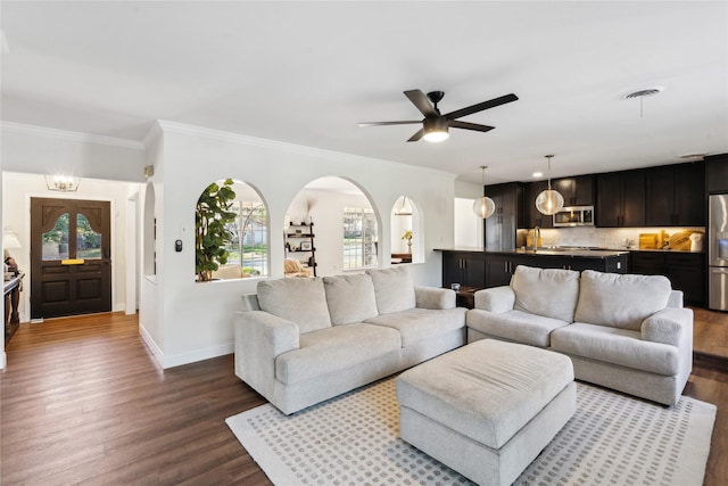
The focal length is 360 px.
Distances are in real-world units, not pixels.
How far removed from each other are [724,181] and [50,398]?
29.6ft

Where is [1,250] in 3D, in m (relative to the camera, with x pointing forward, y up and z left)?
(3.67, -0.08, 3.73)

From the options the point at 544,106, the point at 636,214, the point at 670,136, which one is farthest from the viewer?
the point at 636,214

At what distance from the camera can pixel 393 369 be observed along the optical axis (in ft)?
10.7

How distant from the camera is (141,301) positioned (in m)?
4.95

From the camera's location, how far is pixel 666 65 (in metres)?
2.51

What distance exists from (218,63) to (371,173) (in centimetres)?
334

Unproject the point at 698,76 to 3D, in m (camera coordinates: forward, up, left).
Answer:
(2.68, 1.25, -2.52)

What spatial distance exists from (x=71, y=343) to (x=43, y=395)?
1.74 m

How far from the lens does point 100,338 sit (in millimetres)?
4715

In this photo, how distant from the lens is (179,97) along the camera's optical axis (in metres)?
3.00

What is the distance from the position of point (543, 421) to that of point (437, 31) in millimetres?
2374

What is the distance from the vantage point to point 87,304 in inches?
242

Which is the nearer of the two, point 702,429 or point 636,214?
point 702,429

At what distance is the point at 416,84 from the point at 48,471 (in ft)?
11.4

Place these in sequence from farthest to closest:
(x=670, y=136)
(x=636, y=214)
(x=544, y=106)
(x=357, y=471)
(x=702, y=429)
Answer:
1. (x=636, y=214)
2. (x=670, y=136)
3. (x=544, y=106)
4. (x=702, y=429)
5. (x=357, y=471)

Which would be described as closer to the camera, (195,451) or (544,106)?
(195,451)

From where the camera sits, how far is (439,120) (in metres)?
2.86

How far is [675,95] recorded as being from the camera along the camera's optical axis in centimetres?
304

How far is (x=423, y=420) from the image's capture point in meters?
2.12

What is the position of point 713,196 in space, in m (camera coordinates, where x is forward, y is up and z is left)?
(5.73, 0.75, -5.63)

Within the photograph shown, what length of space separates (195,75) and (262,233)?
629 cm
